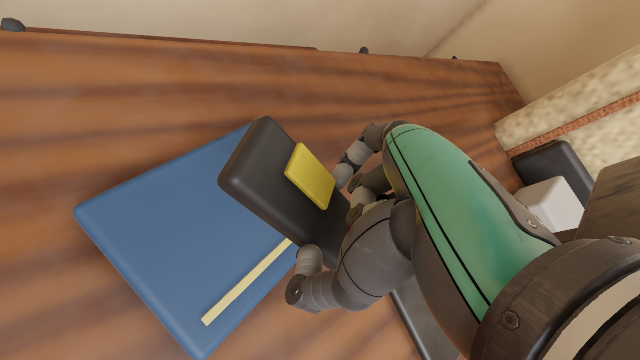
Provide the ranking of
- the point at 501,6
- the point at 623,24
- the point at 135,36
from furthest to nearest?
the point at 501,6 → the point at 623,24 → the point at 135,36

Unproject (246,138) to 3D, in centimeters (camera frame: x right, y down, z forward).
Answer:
(-3.9, -2.2, 14.4)

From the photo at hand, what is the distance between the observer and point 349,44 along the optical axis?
39.48 inches

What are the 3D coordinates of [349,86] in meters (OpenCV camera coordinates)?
(0.055, -0.175, 0.511)

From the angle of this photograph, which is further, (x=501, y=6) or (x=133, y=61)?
(x=501, y=6)

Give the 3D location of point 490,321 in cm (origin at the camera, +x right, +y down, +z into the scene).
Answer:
(3.9, 3.2, 6.2)

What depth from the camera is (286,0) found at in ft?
2.277

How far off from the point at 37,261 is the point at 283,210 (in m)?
0.206

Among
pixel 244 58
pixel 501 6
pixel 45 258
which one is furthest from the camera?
pixel 501 6

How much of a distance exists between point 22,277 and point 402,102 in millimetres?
606

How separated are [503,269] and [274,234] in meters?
0.239

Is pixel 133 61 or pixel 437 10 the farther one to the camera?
pixel 437 10

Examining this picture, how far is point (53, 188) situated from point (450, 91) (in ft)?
2.710

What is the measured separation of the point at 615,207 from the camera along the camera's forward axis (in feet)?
1.007

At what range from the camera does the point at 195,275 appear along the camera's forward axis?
0.232 metres

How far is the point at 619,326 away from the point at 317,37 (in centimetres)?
97.0

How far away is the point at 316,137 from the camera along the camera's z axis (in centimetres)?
41.3

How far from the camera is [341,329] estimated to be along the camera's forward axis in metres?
0.312

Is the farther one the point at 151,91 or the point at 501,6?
the point at 501,6

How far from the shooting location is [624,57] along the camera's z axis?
1.953ft

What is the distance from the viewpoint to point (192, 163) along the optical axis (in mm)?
269

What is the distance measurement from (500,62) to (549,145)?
655 millimetres

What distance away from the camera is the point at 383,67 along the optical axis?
609 millimetres
